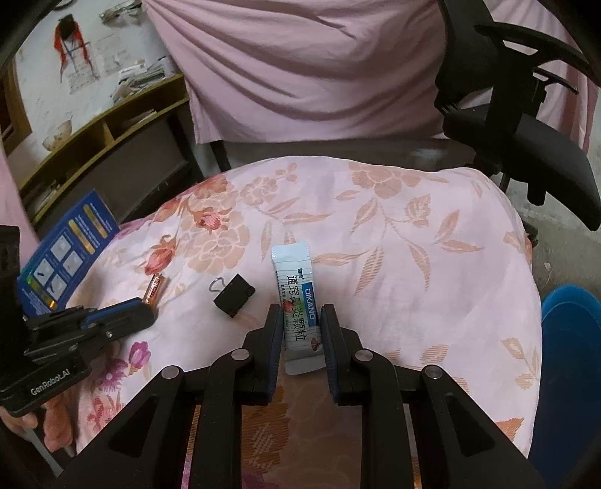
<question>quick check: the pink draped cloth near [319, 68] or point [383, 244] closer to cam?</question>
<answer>point [383, 244]</answer>
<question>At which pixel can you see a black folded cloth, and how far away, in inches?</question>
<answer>not in the image</answer>
